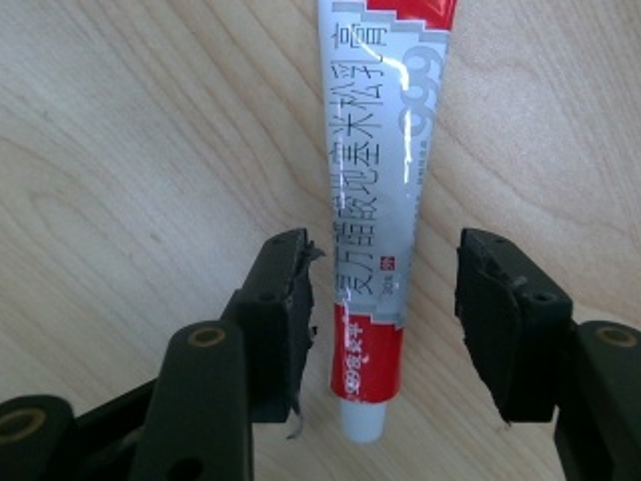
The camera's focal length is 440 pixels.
Operator: Estimate the distance from the camera to the spot at <579, 93>. Use metres.
Robot: Somewhere near 0.106 metres.
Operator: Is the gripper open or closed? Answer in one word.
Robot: Open
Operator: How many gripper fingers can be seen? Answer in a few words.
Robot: Two fingers
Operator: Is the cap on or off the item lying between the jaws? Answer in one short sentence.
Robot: The cap is on.
Operator: The tube at pixel <381, 191> and the spot at <443, 115>: which one is nearer to the camera?
Robot: Closer: the tube at pixel <381, 191>
